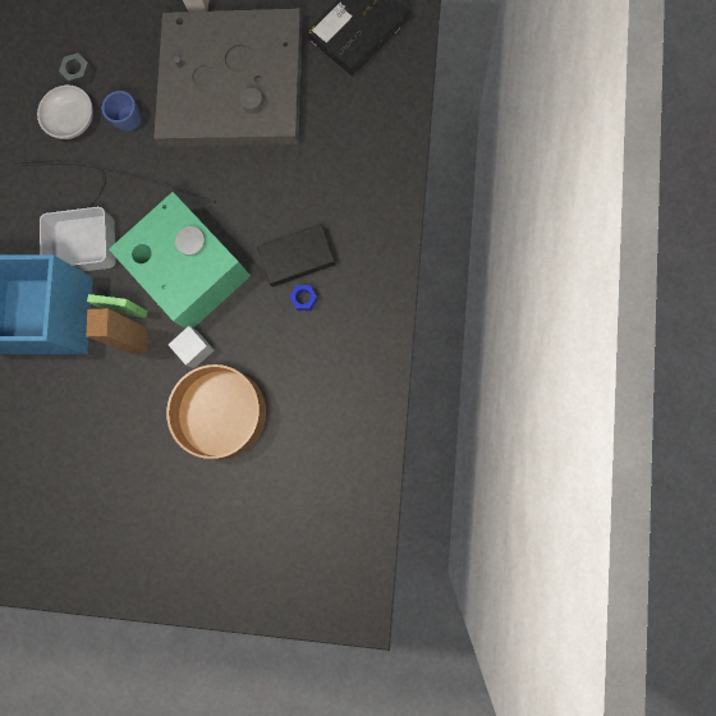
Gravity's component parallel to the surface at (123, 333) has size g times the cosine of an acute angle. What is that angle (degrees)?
0°
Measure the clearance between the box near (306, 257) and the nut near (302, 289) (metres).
0.013 m
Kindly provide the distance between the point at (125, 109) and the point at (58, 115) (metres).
0.102 m
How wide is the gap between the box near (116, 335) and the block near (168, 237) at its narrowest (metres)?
0.041 m
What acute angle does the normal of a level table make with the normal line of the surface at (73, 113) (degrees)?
0°
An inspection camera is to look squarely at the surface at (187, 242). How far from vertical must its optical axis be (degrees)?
0°
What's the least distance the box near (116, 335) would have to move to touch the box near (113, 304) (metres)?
0.015 m
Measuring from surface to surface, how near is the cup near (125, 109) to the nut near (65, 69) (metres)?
0.061 m
